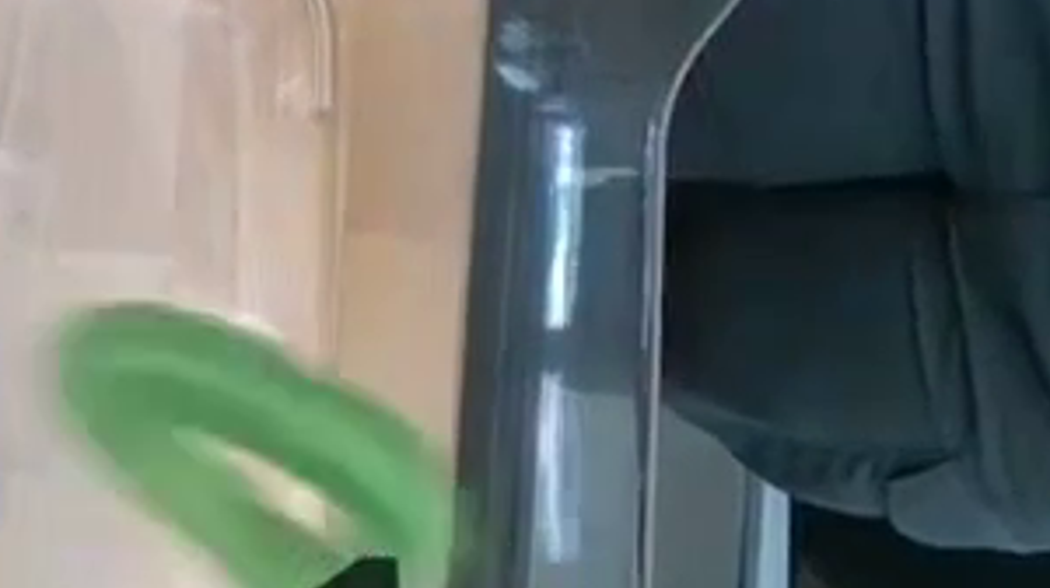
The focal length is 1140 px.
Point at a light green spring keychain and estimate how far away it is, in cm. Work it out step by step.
Location: (250, 463)
Edge pixels: (201, 545), (308, 369)
Size in the image = sqrt((308 - 201)^2 + (545 - 369)^2) = 206 px
Real size: about 4.7 cm
Distance from the camera = focal length * real size / size in the image = 1140 * 4.7 / 206 = 26.0 cm
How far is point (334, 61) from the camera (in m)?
0.267
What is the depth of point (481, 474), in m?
0.309
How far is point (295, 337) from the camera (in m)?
0.262
